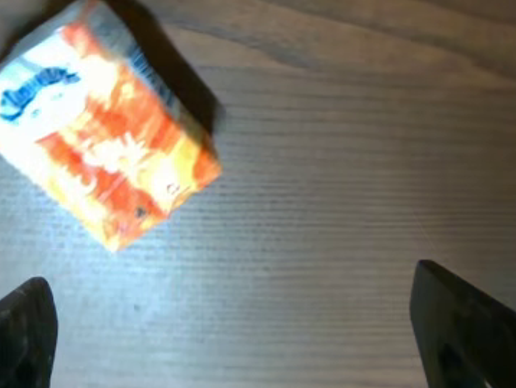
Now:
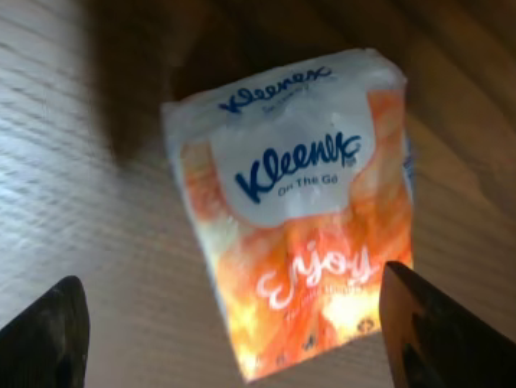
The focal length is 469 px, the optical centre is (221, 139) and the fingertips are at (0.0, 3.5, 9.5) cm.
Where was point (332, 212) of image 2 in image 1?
[83, 120]
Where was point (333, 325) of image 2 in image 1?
[152, 196]
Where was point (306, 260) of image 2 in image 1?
[91, 155]
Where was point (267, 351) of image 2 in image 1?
[107, 227]
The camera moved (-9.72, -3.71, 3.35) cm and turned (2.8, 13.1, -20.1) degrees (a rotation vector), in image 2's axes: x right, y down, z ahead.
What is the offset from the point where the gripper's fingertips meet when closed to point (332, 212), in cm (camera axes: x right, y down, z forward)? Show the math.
In image 1: (83, 120)
Lens distortion: small
Without the rotation = (83, 120) rotated by (-2.8, -13.1, 20.1) degrees = (-28, 71)
Shift in x = -28 - 332 = -360 px
Pixels from centre = -28 - 221 = -249 px
Depth = (focal length × move right - pixels from centre × move ahead) / shift = (469 × (-9.72) - (-249) × 3.35) / (-360) = (-4558.68 - (-834.15)) / (-360) = -3724.53 / (-360) = 10.3 cm
Right of the camera = (x - centre x) × depth / focal length = (332 - 221) × 10.3 / 469 = 2.4 cm
Down from the camera = (y - centre y) × depth / focal length = (212 - 139) × 10.3 / 469 = 1.6 cm
Offset = (right, down, depth) - fingertips = (2.4, 1.6, 10.3) - (0.0, 3.5, 9.5) = (2.4, -1.9, 0.8) cm
If I closed now, would that point be between the fingertips? no
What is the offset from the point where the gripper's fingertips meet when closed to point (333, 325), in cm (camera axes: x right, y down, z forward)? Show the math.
In image 1: (152, 196)
Lens distortion: small
Without the rotation = (152, 196) rotated by (-2.8, -13.1, 20.1) degrees = (17, 175)
Shift in x = 17 - 333 = -316 px
Pixels from centre = 17 - 221 = -204 px
Depth = (focal length × move right - pixels from centre × move ahead) / shift = (469 × (-9.72) - (-204) × 3.35) / (-316) = (-4558.68 - (-683.4)) / (-316) = -3875.28 / (-316) = 12.3 cm
Right of the camera = (x - centre x) × depth / focal length = (333 - 221) × 12.3 / 469 = 2.9 cm
Down from the camera = (y - centre y) × depth / focal length = (325 - 139) × 12.3 / 469 = 4.9 cm
Offset = (right, down, depth) - fingertips = (2.9, 4.9, 12.3) - (0.0, 3.5, 9.5) = (2.9, 1.4, 2.8) cm
If I closed now, would that point be between the fingertips? no
